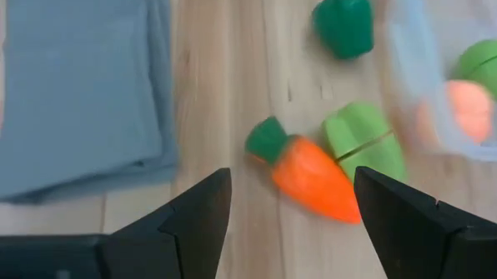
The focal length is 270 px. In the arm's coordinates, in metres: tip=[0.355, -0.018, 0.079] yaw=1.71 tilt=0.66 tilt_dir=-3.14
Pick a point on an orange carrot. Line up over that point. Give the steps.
Orange carrot: pixel (310, 176)
Going straight down, the gripper lands at: (268, 192)
Offset right in the picture ≈ 0.023 m
Offset up in the picture ≈ 0.008 m
Picture right, in the arm's axes = (cos(yaw), sin(yaw)) = (cos(1.71), sin(1.71)) = (-0.139, 0.990)
Picture up, in the arm's axes = (-sin(yaw), cos(yaw)) = (-0.990, -0.139)
Move = offset right · picture right + offset up · picture up = 0.023 · (-0.139, 0.990) + 0.008 · (-0.990, -0.139) = (-0.011, 0.022) m
New position = tip + move = (0.355, -0.018) + (-0.011, 0.022) = (0.344, 0.004) m
Distance to move = √((-0.011)² + 0.022²) = 0.025 m
Already lined up (within 0.02 m)? 0.025 ≥ 0.02, so no
